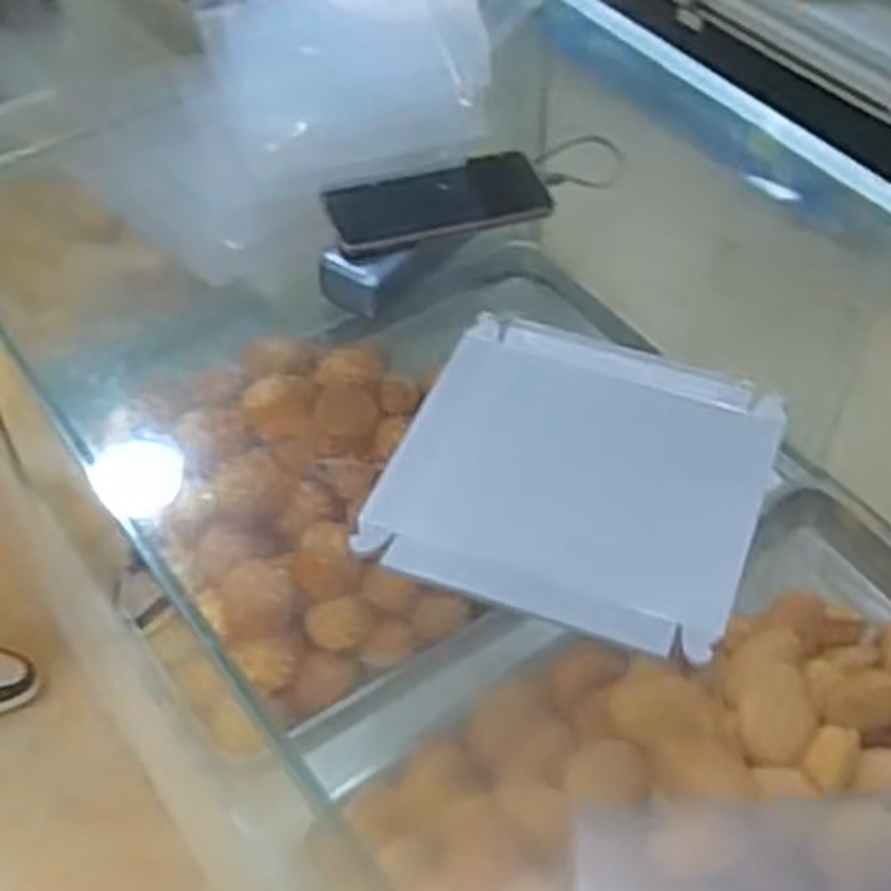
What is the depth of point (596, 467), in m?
0.74
